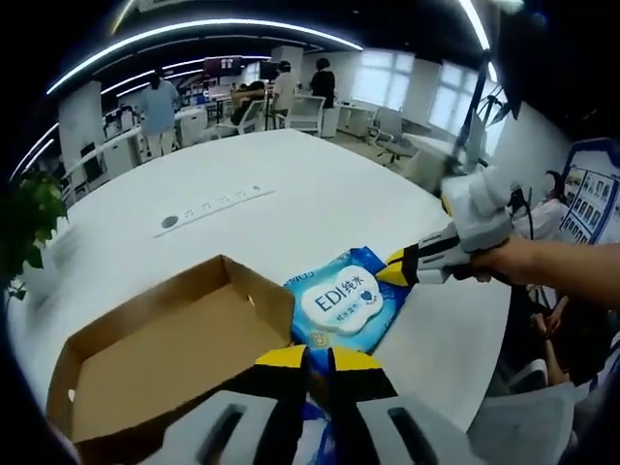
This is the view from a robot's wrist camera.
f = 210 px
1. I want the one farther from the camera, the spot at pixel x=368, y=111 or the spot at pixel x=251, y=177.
The spot at pixel x=368, y=111
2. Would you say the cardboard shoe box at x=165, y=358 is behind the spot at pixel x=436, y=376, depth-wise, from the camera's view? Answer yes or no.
No
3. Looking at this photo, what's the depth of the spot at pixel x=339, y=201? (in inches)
17.7 inches
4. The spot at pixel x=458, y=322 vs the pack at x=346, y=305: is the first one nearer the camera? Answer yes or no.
No
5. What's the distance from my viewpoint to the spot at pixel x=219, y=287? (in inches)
9.4 inches
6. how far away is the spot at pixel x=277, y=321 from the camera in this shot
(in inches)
6.0 inches
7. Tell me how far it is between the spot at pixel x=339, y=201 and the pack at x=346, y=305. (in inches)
11.3 inches
